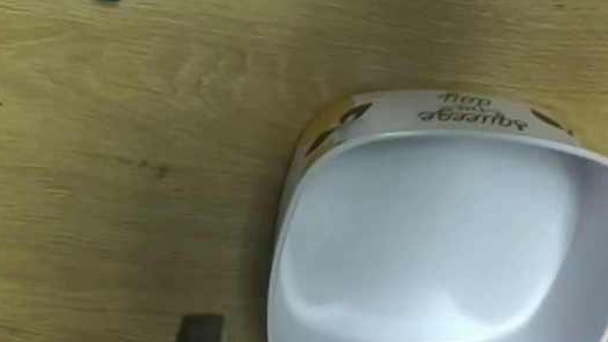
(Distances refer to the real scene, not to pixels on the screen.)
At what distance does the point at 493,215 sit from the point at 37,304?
0.253 m

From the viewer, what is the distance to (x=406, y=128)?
14.82 inches

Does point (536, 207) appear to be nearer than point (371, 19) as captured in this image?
No

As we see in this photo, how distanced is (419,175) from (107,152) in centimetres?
15.8

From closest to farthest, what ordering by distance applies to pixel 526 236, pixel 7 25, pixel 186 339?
pixel 186 339 < pixel 7 25 < pixel 526 236

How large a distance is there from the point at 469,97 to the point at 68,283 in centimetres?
23.3

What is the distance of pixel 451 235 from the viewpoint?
46.0 cm

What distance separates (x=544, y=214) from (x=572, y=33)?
0.095 metres

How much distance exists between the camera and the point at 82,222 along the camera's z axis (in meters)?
0.446

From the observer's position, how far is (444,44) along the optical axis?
420 millimetres

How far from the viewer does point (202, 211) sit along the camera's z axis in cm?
44.8

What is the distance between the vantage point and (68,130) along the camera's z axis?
0.422 meters

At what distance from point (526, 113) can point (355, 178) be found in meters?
0.088

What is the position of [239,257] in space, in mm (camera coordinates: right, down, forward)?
(-35, 47, 463)

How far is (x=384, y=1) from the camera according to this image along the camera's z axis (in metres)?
0.408

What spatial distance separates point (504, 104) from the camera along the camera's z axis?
425 mm

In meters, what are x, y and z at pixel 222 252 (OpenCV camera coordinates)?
(-0.044, 0.044, 0.461)

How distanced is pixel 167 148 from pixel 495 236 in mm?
180

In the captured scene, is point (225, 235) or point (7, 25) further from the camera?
point (225, 235)

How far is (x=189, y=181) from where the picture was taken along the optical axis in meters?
0.440

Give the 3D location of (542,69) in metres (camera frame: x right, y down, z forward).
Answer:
(0.116, -0.048, 0.430)

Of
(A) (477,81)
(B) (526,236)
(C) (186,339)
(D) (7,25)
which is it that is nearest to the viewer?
(C) (186,339)

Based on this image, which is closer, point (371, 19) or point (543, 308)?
point (371, 19)
